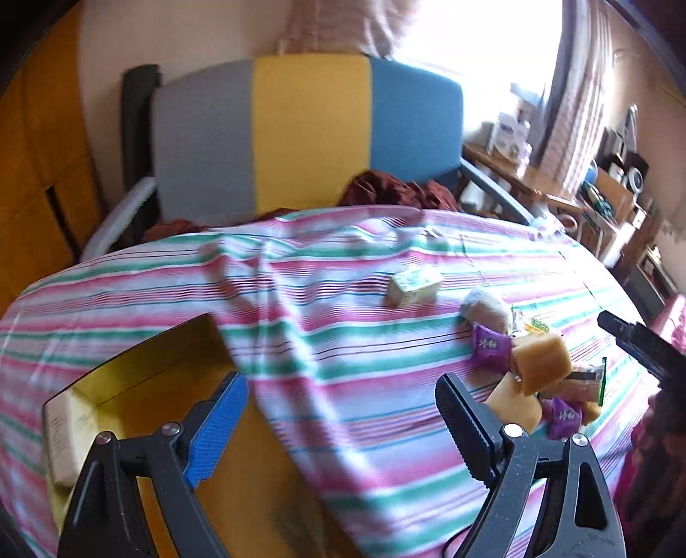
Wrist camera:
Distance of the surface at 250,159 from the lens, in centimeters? 72.0 cm
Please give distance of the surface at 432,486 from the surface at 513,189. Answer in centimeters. 106.1 cm
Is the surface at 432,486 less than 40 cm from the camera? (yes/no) yes
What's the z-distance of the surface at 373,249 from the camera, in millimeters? 376 mm
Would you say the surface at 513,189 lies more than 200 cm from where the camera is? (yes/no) no
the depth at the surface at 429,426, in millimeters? 223 mm
